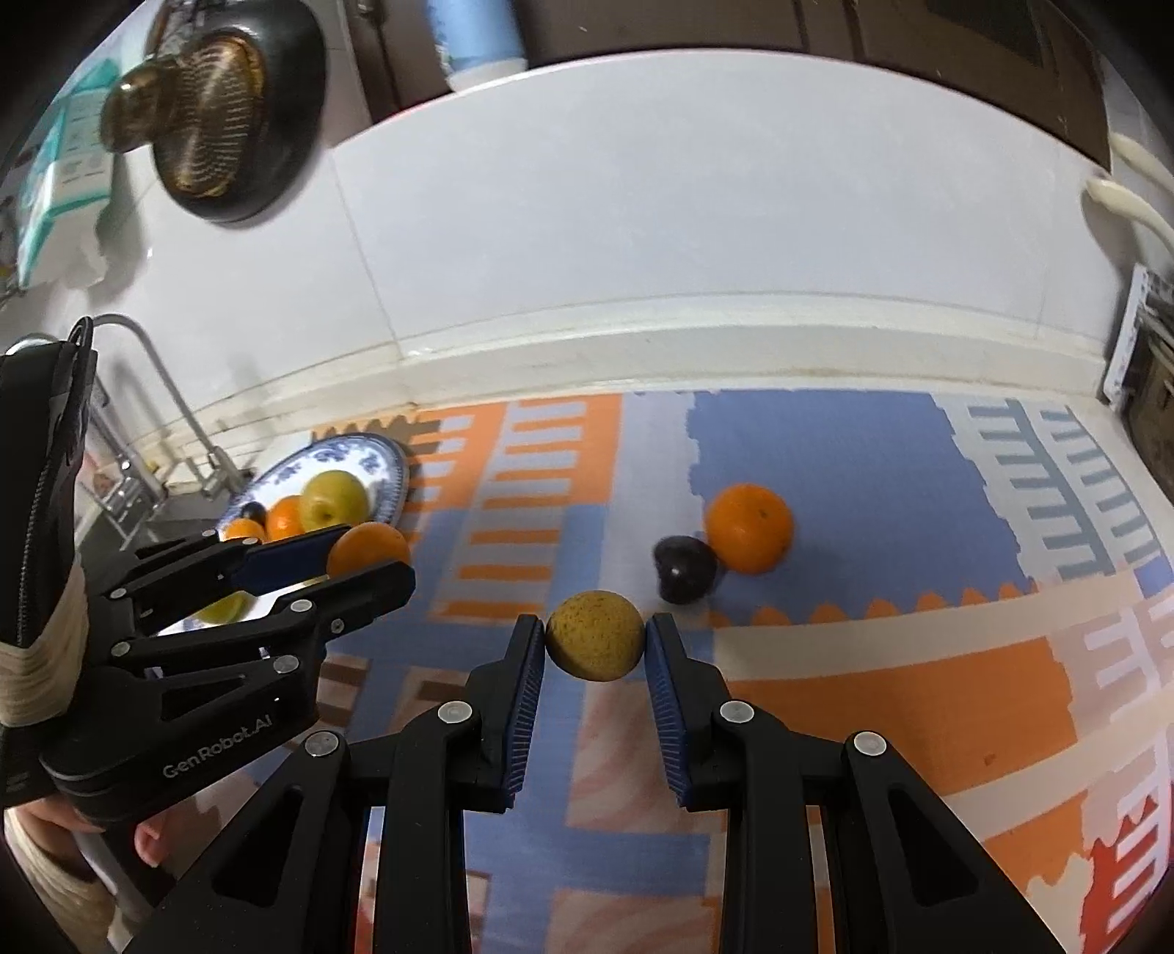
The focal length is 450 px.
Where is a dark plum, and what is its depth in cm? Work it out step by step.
Location: (684, 567)
Endpoints: (682, 536), (693, 604)
Size in pixels = √((693 - 682)² + (604 - 536)²) = 69 px
Real size ≈ 3.0 cm
Distance = focal length × real size / size in pixels = 450 × 3.0 / 69 = 19.6 cm
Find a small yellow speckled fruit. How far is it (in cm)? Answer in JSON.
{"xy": [596, 635], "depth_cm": 10.7}
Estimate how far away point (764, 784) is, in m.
0.054
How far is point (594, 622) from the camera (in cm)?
10.8
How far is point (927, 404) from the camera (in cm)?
26.0
